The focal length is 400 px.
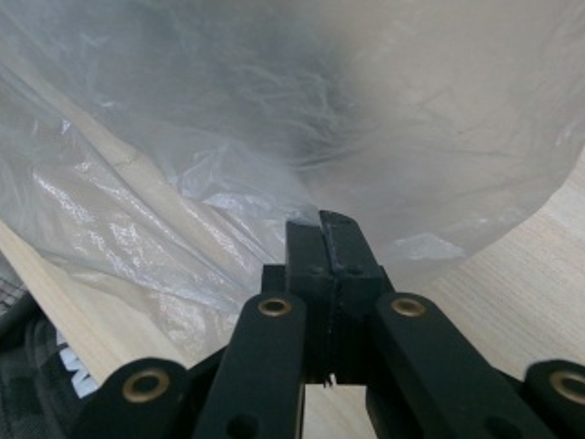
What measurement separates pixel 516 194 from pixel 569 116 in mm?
43

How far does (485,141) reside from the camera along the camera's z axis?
0.575 ft

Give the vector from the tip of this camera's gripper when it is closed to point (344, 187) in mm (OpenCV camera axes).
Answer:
(17, -23, 66)

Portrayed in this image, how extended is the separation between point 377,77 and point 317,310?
0.464ft

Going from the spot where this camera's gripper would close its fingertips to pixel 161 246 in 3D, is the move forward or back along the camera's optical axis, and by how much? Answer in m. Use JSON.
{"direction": "forward", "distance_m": 0.055}

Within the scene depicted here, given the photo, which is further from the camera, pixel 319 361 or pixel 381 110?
pixel 381 110

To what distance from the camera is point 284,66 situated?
189 mm

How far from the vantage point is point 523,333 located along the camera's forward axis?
0.158 meters

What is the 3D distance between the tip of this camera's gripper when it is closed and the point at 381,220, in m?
0.068

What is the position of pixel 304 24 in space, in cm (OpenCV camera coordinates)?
(0.6, -9.4, 19.2)

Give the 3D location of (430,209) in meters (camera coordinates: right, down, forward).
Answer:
(0.059, -0.004, 0.171)

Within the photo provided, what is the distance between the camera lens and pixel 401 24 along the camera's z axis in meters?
0.188

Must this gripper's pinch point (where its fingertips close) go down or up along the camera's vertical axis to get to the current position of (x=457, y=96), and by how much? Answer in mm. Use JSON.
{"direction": "up", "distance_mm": 65}

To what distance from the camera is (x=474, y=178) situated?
172 mm

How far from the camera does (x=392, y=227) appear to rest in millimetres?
170

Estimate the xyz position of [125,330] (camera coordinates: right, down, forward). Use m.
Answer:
(-0.081, 0.054, 0.189)

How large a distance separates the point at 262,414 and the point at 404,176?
0.144 metres

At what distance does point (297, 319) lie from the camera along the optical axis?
7.0 centimetres

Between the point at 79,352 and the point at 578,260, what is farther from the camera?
the point at 79,352

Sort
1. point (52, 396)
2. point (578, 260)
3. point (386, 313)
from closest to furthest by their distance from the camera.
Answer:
point (386, 313) < point (578, 260) < point (52, 396)

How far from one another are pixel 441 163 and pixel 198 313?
0.407 feet

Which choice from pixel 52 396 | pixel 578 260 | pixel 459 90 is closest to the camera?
pixel 578 260

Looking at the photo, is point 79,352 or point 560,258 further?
point 79,352

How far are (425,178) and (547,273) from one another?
2.42 inches

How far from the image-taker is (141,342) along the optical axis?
0.186 metres

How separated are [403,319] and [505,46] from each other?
0.167 meters

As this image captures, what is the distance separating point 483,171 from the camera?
0.564 ft
